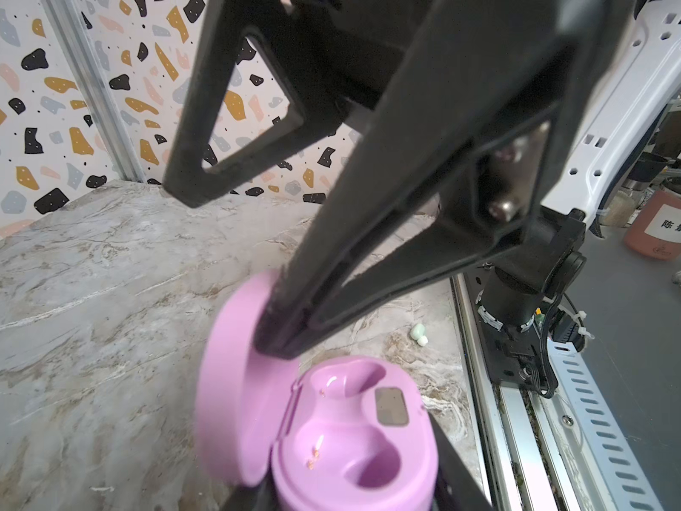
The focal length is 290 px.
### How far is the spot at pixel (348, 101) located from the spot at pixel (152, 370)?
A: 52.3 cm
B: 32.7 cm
B: 32.7 cm

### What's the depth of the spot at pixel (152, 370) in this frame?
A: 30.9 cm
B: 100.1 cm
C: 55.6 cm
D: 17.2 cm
A: 30.9 cm

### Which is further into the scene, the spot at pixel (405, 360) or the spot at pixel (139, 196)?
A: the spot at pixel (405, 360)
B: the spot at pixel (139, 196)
B: the spot at pixel (139, 196)

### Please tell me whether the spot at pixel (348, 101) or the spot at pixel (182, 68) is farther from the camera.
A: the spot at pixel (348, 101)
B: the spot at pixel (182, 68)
B: the spot at pixel (182, 68)

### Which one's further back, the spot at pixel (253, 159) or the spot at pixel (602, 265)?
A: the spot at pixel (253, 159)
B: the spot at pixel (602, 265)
B: the spot at pixel (602, 265)

